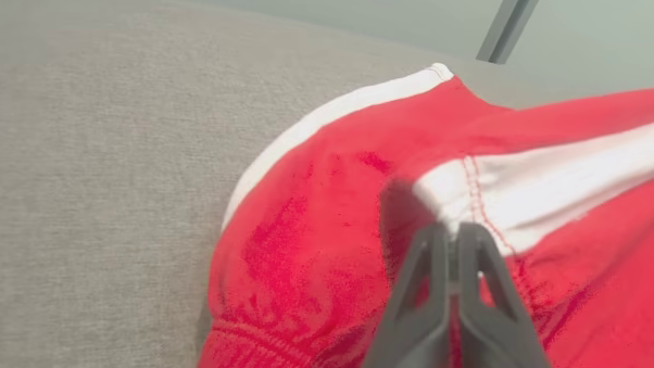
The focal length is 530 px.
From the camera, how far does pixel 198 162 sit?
0.246m

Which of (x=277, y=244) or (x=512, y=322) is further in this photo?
(x=277, y=244)

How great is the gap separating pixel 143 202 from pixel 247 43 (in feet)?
0.570

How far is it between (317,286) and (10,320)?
3.33 inches

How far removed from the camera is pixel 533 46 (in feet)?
2.700

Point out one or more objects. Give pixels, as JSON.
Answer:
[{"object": "garment", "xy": [335, 219]}]

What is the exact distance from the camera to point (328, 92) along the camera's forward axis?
331 mm

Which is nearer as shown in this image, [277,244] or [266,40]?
[277,244]

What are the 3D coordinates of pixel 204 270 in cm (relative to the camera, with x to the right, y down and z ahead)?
(-4.1, 3.0, 20.2)

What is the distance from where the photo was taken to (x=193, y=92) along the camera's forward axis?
288mm

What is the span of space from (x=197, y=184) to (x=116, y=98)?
0.208ft

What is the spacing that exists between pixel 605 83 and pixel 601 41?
0.100 meters

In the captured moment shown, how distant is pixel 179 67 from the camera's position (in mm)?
308

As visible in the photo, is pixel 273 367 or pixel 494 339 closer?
pixel 494 339

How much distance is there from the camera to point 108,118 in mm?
252

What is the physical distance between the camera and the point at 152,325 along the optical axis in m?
0.180

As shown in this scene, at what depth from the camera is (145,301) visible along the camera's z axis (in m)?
0.186

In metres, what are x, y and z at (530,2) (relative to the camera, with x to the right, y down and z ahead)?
(0.302, -0.276, 0.770)
